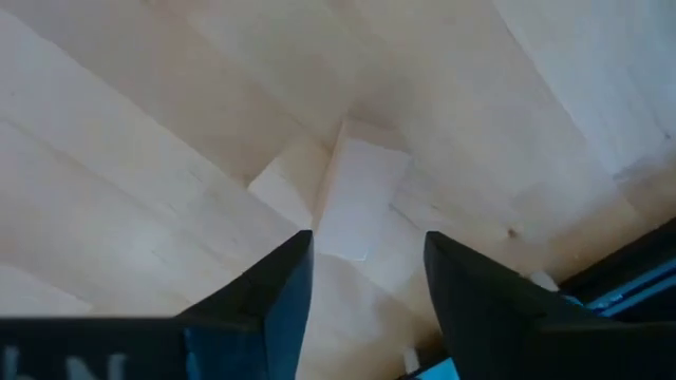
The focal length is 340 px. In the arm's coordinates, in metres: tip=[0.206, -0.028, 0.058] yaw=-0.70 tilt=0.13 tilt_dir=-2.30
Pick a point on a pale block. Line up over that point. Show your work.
Pale block: at (285, 186)
Where the gripper would land: (359, 175)
Offset right in the picture ≈ -0.039 m
Offset up in the picture ≈ -0.021 m
Picture right, in the arm's axes = (cos(yaw), sin(yaw)) = (cos(-0.70), sin(-0.70)) = (0.765, -0.644)
Picture up, in the arm's axes = (-sin(yaw), cos(yaw)) = (0.644, 0.765)
Move = offset right · picture right + offset up · picture up = -0.039 · (0.765, -0.644) + (-0.021) · (0.644, 0.765) = (-0.043, 0.009) m
Goal = tip + move = (0.206, -0.028) + (-0.043, 0.009) = (0.163, -0.019) m
Distance to move = √((-0.043)² + 0.009²) = 0.044 m
Lined up before moving (within 0.02 m)? 0.044 ≥ 0.02, so no
